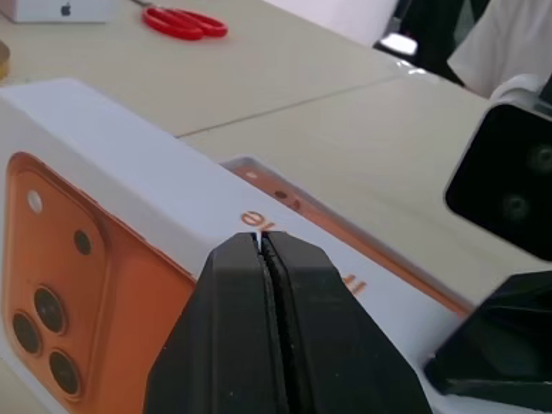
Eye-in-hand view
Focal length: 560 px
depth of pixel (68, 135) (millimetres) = 137
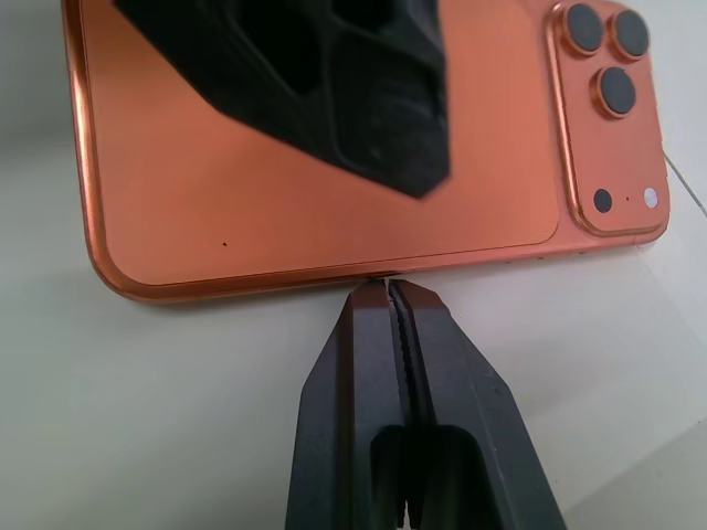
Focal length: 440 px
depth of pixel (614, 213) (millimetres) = 128
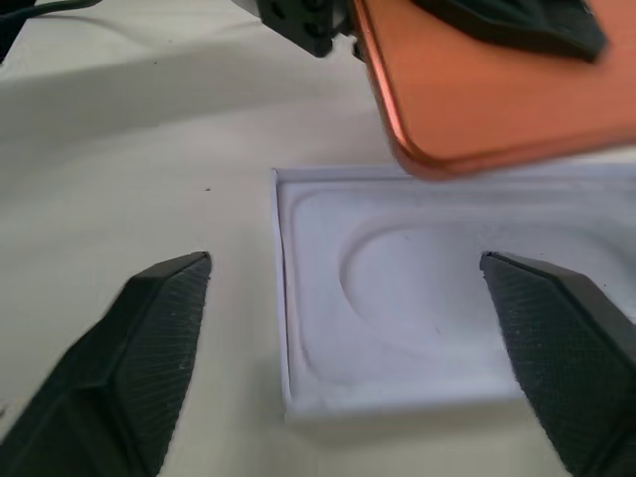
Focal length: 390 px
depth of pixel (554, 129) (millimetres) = 92
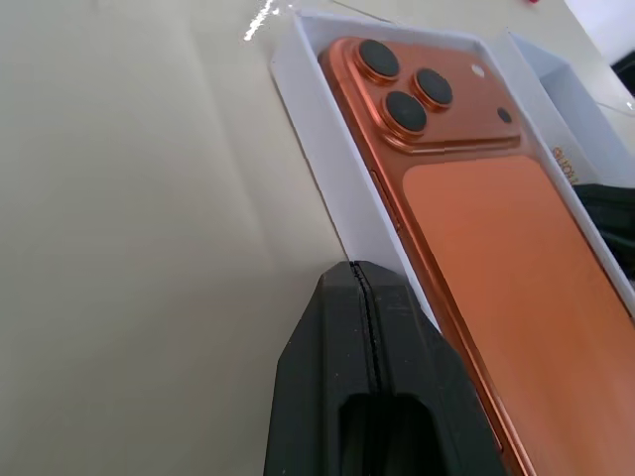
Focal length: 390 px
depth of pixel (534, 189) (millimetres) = 129
